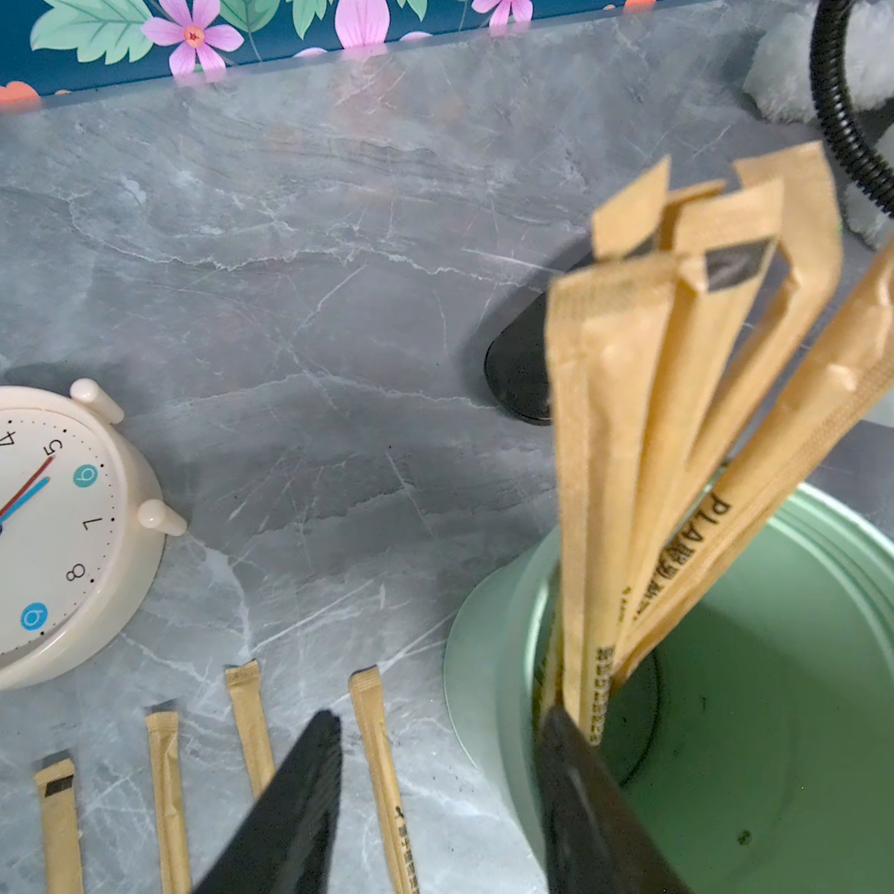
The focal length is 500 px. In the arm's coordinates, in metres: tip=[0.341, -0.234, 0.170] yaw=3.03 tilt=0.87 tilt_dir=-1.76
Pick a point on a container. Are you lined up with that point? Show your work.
Container: pixel (866, 712)
Where the gripper would land if lowered straight down: (418, 698)
Gap right in the image ≈ 0.102 m
Gap up in the image ≈ 0.001 m
Image right, in the arm's axes = (cos(yaw), sin(yaw)) = (cos(3.03), sin(3.03)) = (-0.994, 0.111)
Image up, in the arm's axes = (-sin(yaw), cos(yaw)) = (-0.111, -0.994)
Move = gap right * image right + gap up * image up = 0.102 * (-0.994, 0.111) + 0.001 * (-0.111, -0.994) = (-0.101, 0.010) m
Target = tip + move = (0.341, -0.234) + (-0.101, 0.010) = (0.240, -0.224) m
Distance to move = sqrt((-0.101)^2 + 0.010^2) = 0.101 m
Lined up (within 0.02 m)? 0.101 >= 0.02, so no
